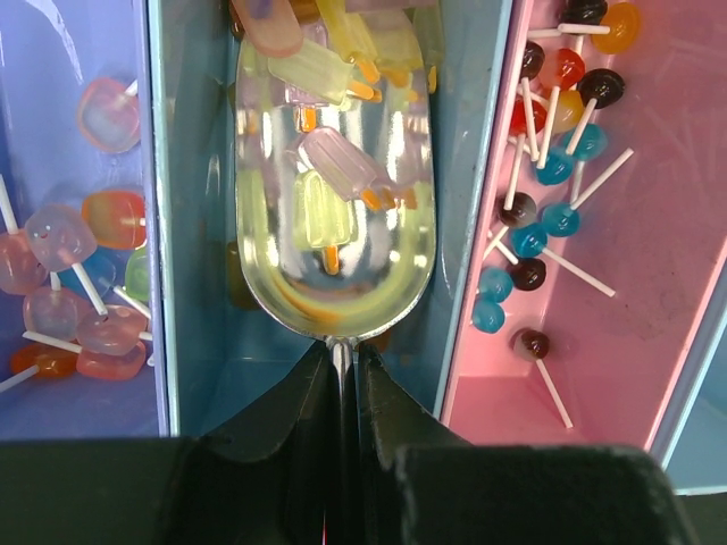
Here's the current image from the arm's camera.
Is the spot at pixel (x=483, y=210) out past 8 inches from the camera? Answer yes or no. No.
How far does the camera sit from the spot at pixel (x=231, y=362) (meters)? Roughly 0.180 meters from the viewpoint.
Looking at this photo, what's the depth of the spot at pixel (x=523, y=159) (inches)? About 6.6 inches.
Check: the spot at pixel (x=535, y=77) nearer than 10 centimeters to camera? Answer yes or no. No.
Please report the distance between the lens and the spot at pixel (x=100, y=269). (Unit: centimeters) It's about 15.9 centimeters away.
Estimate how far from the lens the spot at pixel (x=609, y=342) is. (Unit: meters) The spot at pixel (x=609, y=342) sits about 0.164 meters away.
